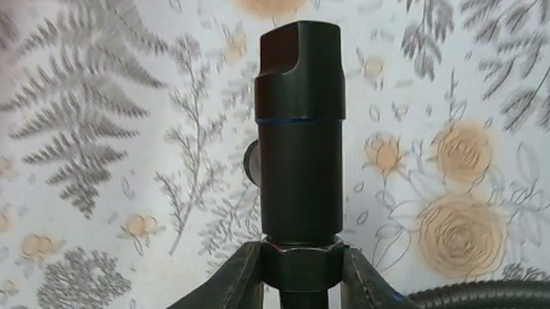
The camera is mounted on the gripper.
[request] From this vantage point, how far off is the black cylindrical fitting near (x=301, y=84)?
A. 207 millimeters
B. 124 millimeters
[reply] B
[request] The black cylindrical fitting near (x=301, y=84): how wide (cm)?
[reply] 2.2 centimeters
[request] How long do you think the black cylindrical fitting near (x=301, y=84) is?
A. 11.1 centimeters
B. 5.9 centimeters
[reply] B
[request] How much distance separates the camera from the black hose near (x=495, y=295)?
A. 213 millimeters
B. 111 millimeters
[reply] A
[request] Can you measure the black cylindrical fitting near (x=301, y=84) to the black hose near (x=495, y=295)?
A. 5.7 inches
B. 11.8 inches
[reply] A
